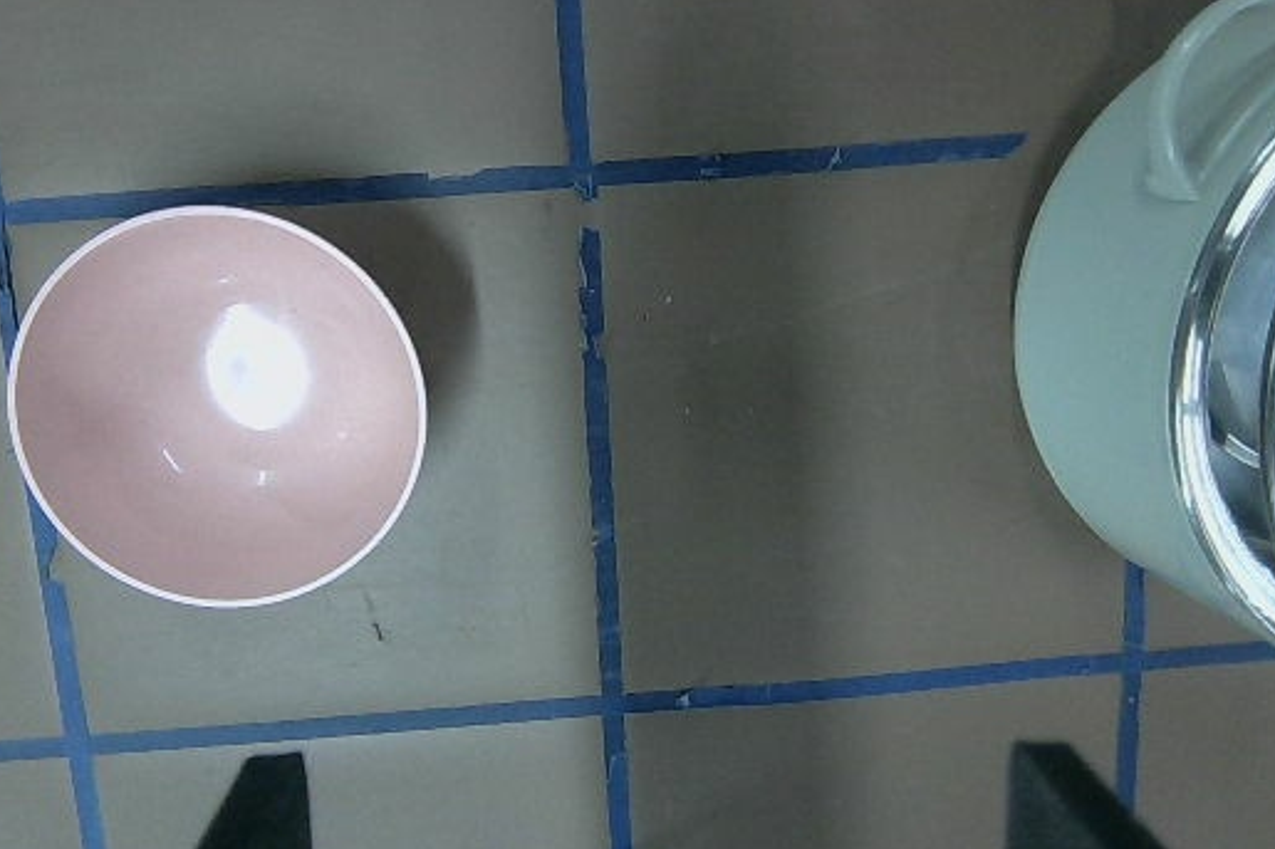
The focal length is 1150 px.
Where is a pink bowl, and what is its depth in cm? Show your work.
Pixel: (221, 407)
Edges: (216, 209), (216, 605)
Apparent span = 605 - 209 = 396 px
Real span ~ 14.6 cm
Distance = focal length * real span / apparent span = 1150 * 14.6 / 396 = 42.4 cm
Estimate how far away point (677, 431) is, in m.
0.49
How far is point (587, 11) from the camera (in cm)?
45.3
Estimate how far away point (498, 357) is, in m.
0.48
